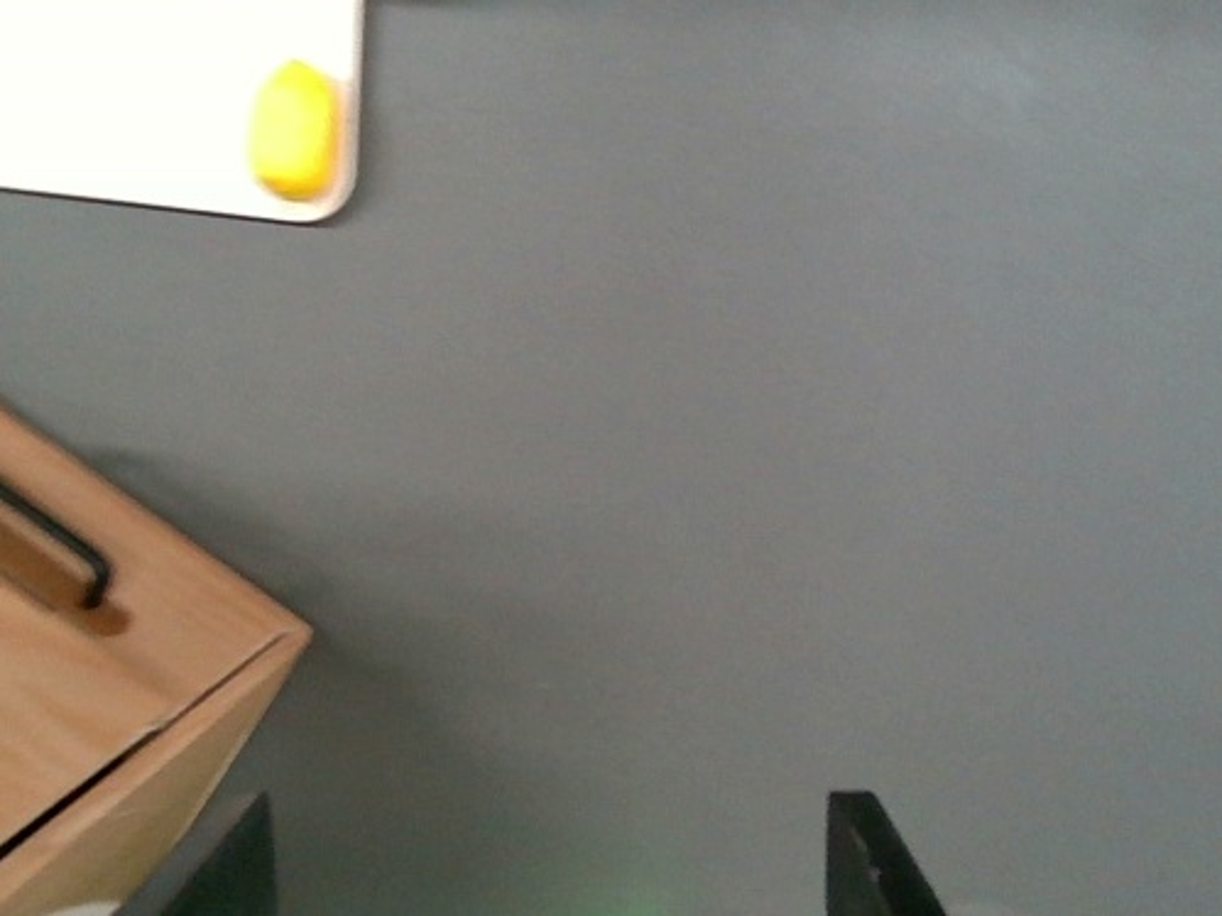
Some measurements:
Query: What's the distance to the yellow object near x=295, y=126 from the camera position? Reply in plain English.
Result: The yellow object near x=295, y=126 lies at roughly 22.2 inches from the camera.
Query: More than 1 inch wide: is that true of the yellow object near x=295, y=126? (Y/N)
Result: Y
